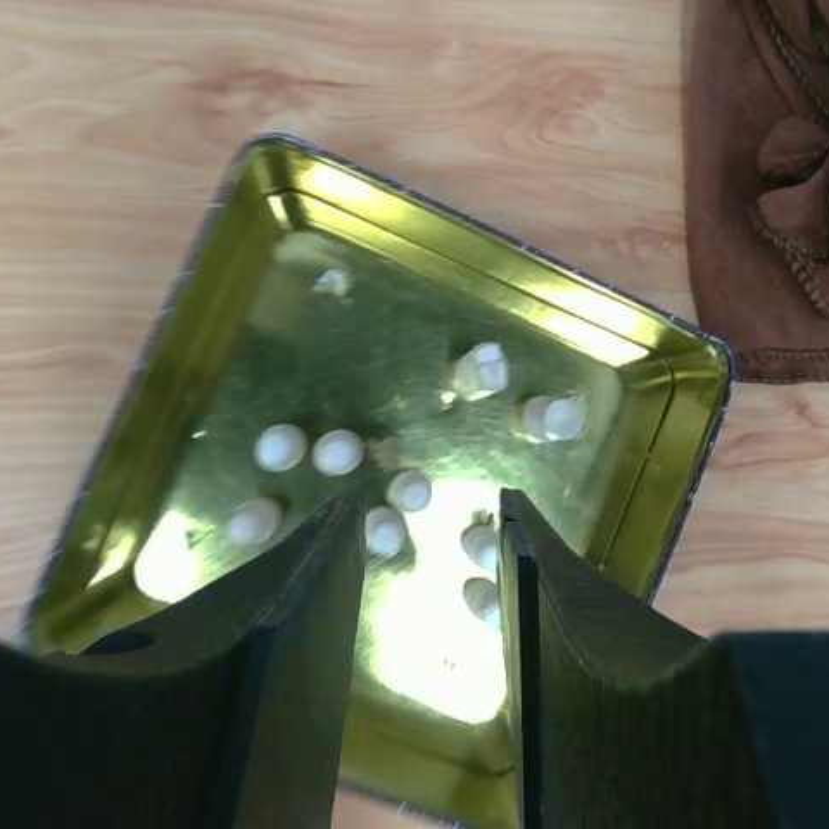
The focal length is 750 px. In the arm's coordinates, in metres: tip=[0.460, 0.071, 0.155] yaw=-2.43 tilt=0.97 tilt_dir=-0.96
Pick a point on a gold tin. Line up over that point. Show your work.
Gold tin: at (346, 285)
Where the gripper would land: (396, 495)
Offset right in the image ≈ -0.019 m
Offset up in the image ≈ 0.076 m
Image right, in the arm's axes = (cos(yaw), sin(yaw)) = (cos(-2.43), sin(-2.43)) = (-0.757, -0.653)
Image up, in the arm's axes = (-sin(yaw), cos(yaw)) = (0.653, -0.757)
Move = offset right × image right + offset up × image up = -0.019 × (-0.757, -0.653) + 0.076 × (0.653, -0.757) = (0.064, -0.045) m
New position = tip + move = (0.460, 0.071) + (0.064, -0.045) = (0.524, 0.026) m
Distance to move = √(0.064² + (-0.045)²) = 0.078 m
Already lined up (within 0.02 m)? 0.078 ≥ 0.02, so no
